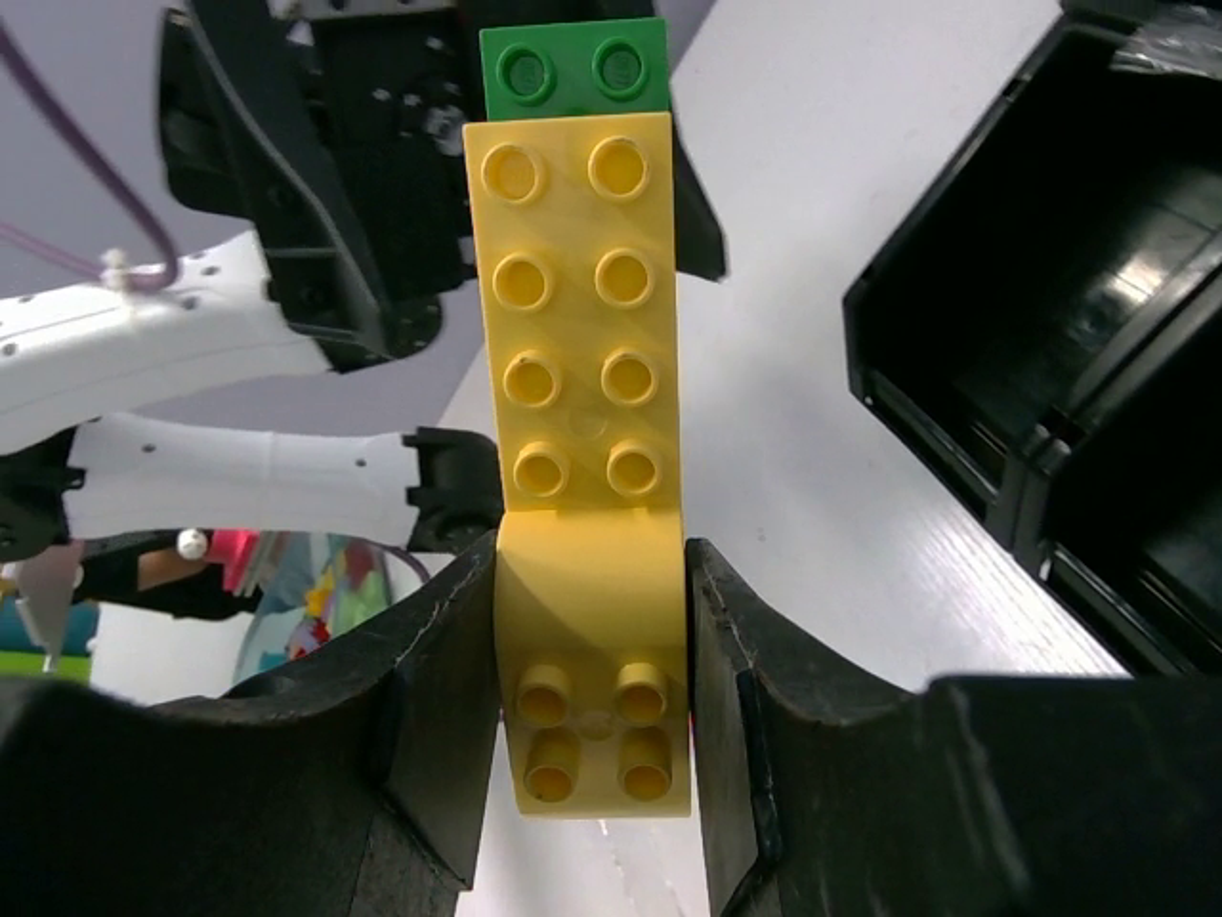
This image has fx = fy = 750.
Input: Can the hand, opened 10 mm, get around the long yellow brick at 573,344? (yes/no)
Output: no
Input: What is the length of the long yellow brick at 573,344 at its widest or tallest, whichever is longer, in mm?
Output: roughly 63 mm
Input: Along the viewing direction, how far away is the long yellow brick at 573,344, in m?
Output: roughly 0.12 m
